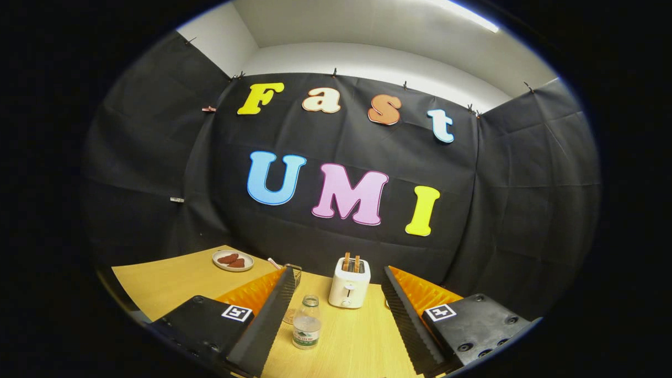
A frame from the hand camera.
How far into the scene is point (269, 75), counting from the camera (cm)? 104.4
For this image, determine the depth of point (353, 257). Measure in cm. 83.3
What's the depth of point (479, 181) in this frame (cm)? 82.8
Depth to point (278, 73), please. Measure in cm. 104.3
